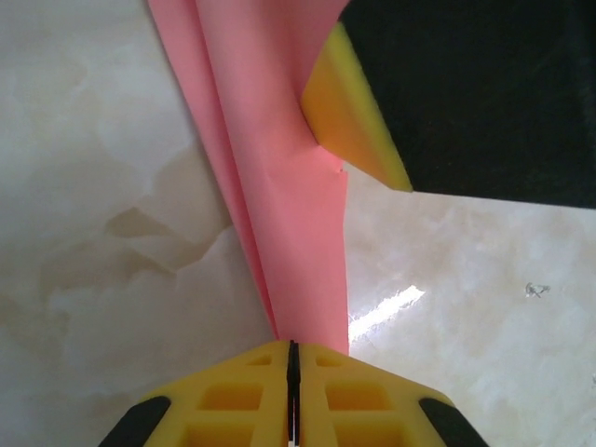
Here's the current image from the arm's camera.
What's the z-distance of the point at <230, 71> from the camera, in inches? Roughly 3.7 inches.
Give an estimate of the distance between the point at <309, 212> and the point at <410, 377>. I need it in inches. Roughly 2.6 inches.
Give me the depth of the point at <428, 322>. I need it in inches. Roughly 4.9 inches.
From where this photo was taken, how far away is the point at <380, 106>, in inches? Roughly 2.7 inches.
